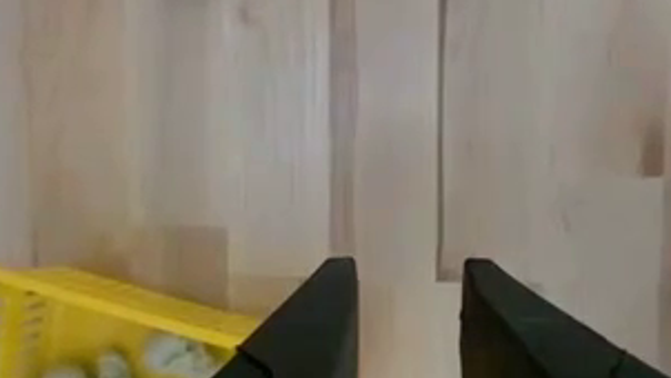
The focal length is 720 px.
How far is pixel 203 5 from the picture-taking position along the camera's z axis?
29.8cm

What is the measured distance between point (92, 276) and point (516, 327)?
260mm

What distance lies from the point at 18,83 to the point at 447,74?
18.3 centimetres

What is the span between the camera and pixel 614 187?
27.9 centimetres

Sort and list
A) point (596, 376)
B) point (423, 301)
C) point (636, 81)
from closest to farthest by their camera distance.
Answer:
point (596, 376)
point (636, 81)
point (423, 301)

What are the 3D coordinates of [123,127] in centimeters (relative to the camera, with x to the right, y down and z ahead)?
(-9.0, -2.6, 30.9)

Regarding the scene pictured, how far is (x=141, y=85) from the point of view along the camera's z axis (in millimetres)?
306

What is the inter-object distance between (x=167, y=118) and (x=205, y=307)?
8.1cm

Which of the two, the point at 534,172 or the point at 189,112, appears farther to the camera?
the point at 189,112

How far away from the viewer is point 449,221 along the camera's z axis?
29.0 centimetres

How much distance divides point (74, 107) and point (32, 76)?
0.076ft

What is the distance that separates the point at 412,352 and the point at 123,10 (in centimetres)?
18.6

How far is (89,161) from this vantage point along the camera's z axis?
313 millimetres

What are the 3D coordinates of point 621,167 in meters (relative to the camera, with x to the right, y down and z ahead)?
(0.111, -0.008, 0.277)

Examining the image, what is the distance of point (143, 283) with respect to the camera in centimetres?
31.5

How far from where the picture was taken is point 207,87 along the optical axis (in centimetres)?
30.1

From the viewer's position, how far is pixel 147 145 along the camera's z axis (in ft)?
1.010

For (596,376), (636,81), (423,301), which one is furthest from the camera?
(423,301)

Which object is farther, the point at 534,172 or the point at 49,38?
the point at 49,38

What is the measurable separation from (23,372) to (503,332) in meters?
0.282

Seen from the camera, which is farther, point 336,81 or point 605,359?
point 336,81

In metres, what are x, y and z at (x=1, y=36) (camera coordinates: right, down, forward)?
(-0.144, -0.066, 0.313)

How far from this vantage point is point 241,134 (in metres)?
0.301
